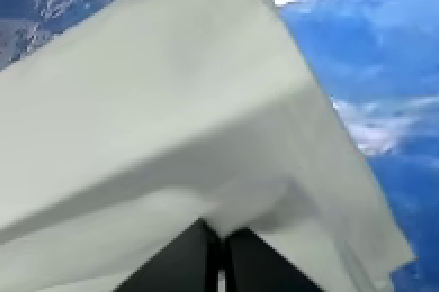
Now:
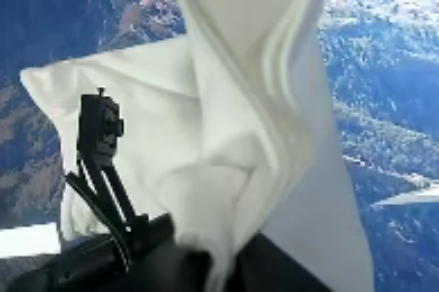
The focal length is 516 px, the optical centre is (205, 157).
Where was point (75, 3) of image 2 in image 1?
out of view
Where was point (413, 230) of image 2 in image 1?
out of view
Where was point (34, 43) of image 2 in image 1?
out of view
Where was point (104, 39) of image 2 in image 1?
out of view
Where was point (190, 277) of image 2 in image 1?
on the gripper
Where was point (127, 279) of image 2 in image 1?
on the gripper
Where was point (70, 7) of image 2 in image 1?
out of view
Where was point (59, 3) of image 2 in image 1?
out of view
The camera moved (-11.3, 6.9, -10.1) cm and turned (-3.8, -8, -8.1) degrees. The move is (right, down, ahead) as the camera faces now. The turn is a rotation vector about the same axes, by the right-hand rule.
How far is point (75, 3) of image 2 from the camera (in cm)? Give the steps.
Same point in image 1: out of view, so can't triangulate
Depth by eye ≈ 61.3 cm
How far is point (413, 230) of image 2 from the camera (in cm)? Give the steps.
Same point in image 1: out of view, so can't triangulate
Depth by eye ≈ 42.6 cm
